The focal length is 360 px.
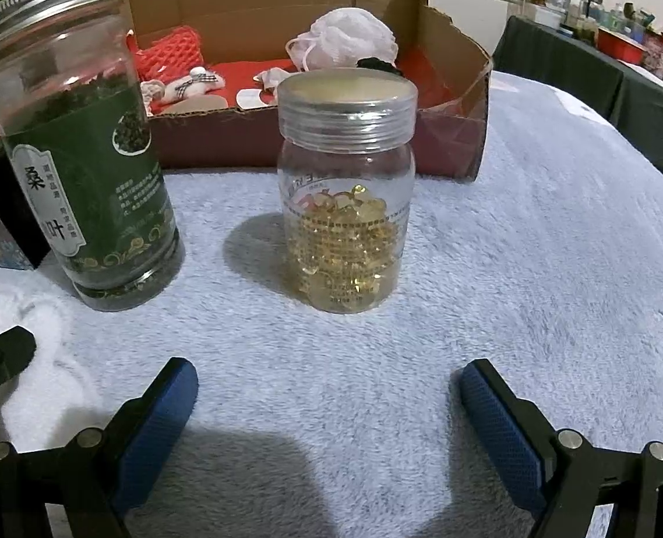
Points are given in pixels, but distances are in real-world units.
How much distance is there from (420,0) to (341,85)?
0.322m

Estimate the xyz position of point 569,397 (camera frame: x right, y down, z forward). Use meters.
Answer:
(0.083, 0.045, 0.099)

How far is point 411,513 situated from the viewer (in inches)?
3.15

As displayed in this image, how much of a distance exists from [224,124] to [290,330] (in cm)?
10.9

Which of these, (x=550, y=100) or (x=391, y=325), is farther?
(x=550, y=100)

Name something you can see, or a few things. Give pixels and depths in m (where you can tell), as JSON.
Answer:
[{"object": "clear capsule jar", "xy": [346, 197]}, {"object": "cardboard box", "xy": [225, 143], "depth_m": 0.176}, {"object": "pale fleece blanket", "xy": [563, 272], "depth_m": 0.140}, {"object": "red mesh sponge", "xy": [170, 53]}, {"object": "small plush toy", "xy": [190, 83], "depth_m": 0.269}, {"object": "metal lid", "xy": [50, 2]}]

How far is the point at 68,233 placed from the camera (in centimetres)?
9.9

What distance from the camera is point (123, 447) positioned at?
6.4cm

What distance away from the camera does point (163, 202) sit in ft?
0.420

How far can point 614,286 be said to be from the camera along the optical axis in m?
0.133

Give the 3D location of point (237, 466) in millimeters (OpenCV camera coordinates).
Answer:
(-27, 57, 91)

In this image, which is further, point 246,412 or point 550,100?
point 550,100

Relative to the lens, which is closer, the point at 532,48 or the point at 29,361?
the point at 29,361

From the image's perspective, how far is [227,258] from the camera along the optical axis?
148mm

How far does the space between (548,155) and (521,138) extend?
2.6 centimetres

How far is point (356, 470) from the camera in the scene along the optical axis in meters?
0.090

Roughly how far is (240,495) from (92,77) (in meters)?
0.129

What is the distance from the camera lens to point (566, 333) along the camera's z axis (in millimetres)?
117
